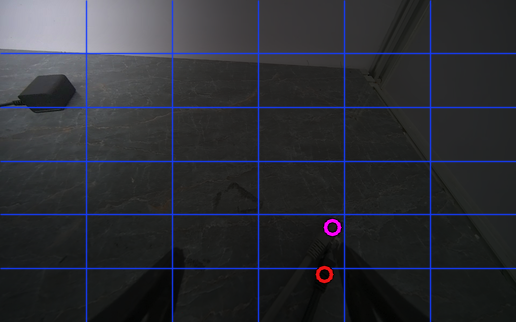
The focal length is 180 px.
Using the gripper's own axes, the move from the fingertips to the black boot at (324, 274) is 5 cm to the right, 5 cm down and 2 cm forward.
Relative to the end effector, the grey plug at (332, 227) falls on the right.
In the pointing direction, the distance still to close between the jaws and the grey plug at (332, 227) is 6 cm.
